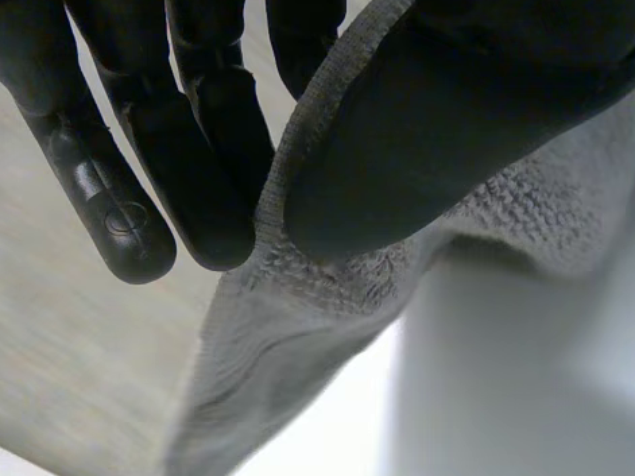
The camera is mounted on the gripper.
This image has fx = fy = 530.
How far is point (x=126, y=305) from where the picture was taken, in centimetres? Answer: 60.5cm.
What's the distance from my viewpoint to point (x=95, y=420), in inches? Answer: 23.8in.
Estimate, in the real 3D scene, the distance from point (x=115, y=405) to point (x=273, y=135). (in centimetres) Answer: 37.6cm.
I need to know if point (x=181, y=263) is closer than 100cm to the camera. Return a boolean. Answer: True
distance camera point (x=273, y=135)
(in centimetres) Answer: 64.1cm.
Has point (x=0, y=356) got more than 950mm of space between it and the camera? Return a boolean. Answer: False
